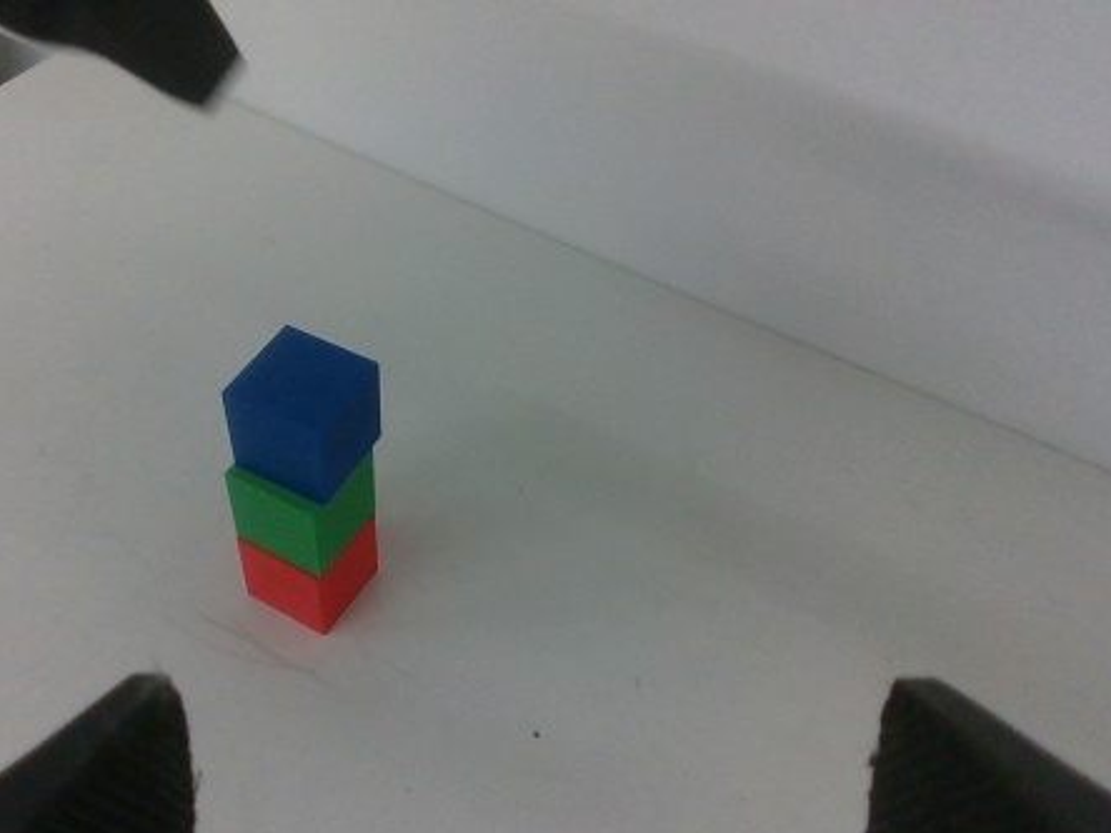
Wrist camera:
width (the blue cube at (301, 398)) (cm):
7.0
straight-line distance the green cube at (294, 526) to the blue cube at (301, 398) (cm):
7.4
